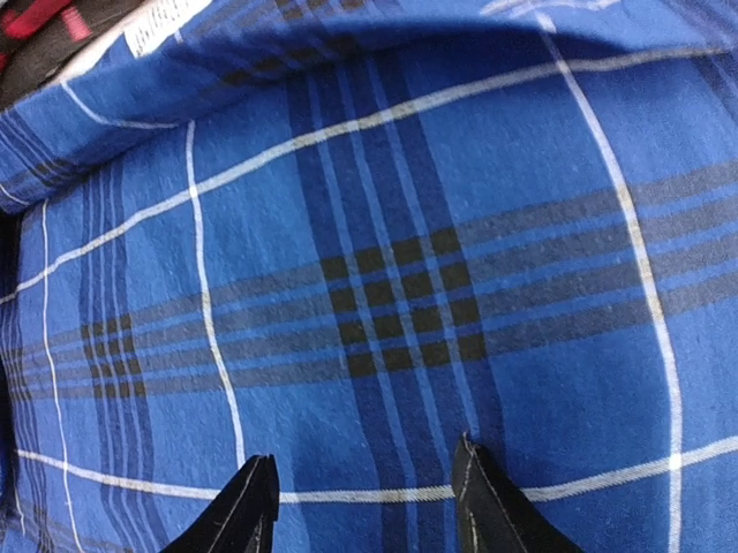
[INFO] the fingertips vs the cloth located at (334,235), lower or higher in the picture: lower
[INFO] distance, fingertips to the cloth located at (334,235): 6.6 centimeters
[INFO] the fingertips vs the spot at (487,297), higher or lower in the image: lower
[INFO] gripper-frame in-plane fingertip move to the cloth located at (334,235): left: 0.8 centimeters; up: 4.8 centimeters
